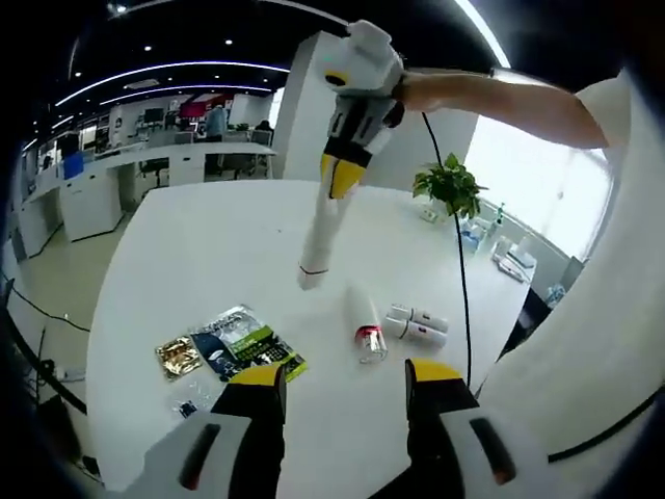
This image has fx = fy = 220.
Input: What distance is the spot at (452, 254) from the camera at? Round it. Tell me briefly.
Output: It's 31 inches away.
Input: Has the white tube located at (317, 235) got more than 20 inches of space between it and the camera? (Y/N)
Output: N
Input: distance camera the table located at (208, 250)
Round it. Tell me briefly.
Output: Estimated at 18 inches.
